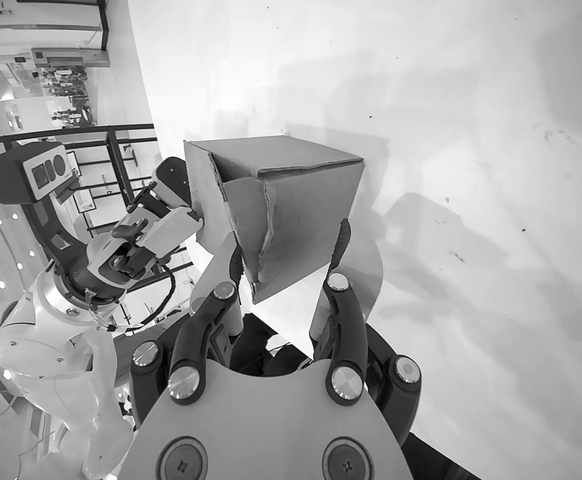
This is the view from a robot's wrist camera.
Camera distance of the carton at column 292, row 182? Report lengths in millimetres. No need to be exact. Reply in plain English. I'd estimate 107 millimeters.
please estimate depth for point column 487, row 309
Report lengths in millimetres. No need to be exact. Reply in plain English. 113 millimeters.
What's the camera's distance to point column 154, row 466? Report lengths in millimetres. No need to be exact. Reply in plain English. About 42 millimeters.
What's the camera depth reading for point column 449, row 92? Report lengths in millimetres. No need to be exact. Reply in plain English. Maybe 96 millimeters.
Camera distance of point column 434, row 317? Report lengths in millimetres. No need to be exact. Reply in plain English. Somewhere near 136 millimeters.
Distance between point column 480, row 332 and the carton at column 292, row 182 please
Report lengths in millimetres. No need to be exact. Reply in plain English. Roughly 131 millimeters.
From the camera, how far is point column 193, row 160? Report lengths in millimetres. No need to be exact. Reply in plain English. Point column 193, row 160 sits about 140 millimeters away.
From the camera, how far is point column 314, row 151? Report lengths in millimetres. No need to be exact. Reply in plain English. That's 137 millimeters.
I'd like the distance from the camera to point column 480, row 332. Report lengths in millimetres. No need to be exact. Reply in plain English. I'd say 119 millimeters.
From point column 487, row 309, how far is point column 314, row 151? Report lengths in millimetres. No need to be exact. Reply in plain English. Roughly 130 millimeters.
